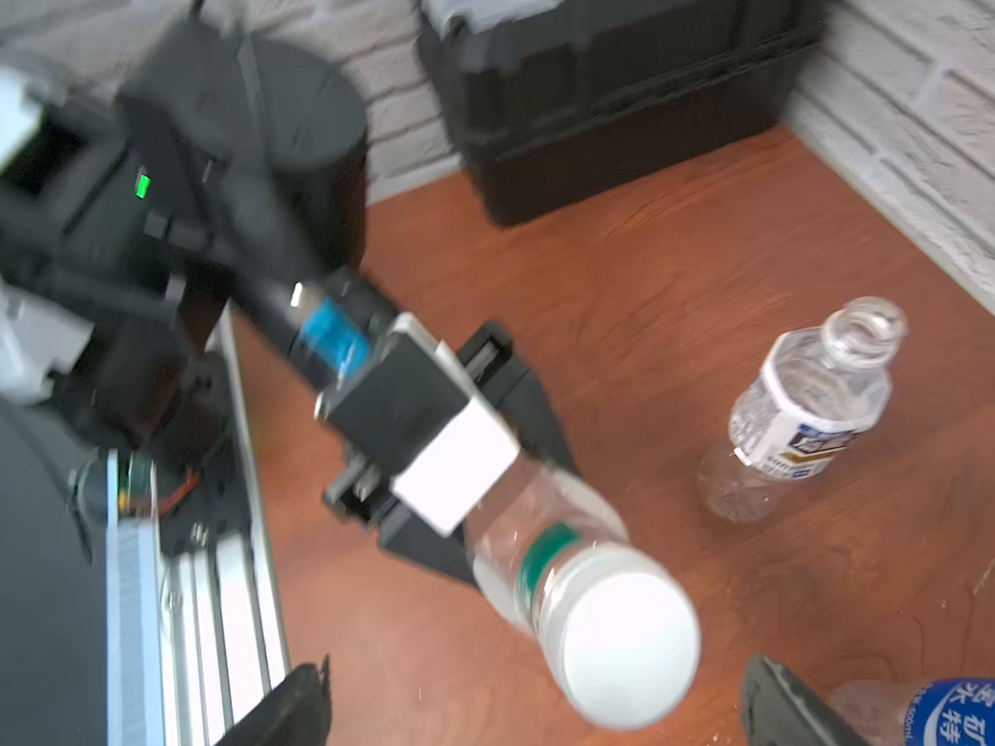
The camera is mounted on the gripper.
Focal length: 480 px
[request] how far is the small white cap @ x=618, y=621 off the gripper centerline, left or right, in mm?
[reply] The sideways correction needed to align the end effector with the small white cap @ x=618, y=621 is 18 millimeters to the right.
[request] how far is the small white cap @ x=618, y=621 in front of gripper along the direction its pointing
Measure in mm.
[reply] Along where the gripper points, the separation between its tips and the small white cap @ x=618, y=621 is 20 millimeters.
